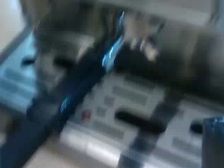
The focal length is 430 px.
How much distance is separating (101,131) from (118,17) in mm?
133

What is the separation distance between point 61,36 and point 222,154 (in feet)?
1.473

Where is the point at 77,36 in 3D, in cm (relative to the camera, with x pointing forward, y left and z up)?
(53.0, 4.3, 5.9)

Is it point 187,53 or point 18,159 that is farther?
point 187,53

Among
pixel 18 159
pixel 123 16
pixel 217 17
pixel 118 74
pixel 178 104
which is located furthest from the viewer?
pixel 118 74

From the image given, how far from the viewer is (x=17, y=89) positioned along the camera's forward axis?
1.607 ft

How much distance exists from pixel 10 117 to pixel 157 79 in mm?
170

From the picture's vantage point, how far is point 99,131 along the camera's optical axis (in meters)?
0.436

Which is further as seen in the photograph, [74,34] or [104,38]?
[74,34]

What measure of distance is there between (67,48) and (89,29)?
3.9cm

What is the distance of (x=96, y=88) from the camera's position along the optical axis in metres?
0.474

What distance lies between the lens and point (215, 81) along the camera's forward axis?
45.2cm

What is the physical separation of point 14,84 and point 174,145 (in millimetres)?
200

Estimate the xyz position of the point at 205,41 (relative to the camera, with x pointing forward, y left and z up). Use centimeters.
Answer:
(42.2, -9.1, 4.2)

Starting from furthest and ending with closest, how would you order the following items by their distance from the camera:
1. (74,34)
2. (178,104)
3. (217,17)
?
1. (74,34)
2. (178,104)
3. (217,17)

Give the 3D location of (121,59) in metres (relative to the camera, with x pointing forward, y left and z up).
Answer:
(0.497, -0.011, 0.029)

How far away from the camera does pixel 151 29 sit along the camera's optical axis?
14.05 inches

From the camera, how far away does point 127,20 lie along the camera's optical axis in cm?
35.2

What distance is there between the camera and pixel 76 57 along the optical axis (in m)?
0.511

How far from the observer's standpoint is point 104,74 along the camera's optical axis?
1.170 feet

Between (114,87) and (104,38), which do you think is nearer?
(104,38)

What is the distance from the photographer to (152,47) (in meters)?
0.396

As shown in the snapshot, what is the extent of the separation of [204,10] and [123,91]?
9.11 inches
